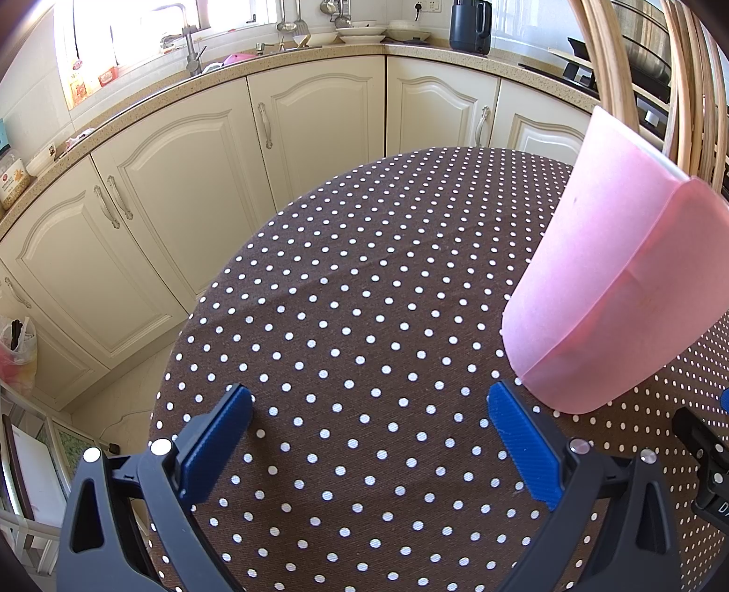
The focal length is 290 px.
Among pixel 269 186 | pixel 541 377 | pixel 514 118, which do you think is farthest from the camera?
pixel 269 186

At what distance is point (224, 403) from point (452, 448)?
0.289 feet

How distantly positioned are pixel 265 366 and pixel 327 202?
12.5cm

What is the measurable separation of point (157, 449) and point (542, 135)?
728mm

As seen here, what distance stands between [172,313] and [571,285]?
1071 millimetres

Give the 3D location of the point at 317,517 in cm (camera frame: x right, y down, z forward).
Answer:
(-1.8, 8.3, 8.3)

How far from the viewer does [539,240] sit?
0.173 metres

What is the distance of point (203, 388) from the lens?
0.368ft

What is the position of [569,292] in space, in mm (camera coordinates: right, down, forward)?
(70, -2, 80)

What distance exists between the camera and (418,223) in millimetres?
181

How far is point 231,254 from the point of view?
872 mm

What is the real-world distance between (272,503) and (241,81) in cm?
80.1

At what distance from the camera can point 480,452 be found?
0.321ft

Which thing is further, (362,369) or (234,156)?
(234,156)

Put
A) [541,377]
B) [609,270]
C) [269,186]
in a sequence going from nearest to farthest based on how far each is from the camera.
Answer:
1. [609,270]
2. [541,377]
3. [269,186]

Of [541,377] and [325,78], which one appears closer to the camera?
[541,377]

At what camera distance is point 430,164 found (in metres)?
0.234

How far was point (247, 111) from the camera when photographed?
59.2 cm

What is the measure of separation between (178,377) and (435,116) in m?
0.855

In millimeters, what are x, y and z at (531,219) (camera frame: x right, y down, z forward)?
(127, -60, 188)

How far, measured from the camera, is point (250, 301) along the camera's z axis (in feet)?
0.463

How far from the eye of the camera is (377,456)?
3.91 inches

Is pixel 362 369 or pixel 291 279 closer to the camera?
pixel 362 369
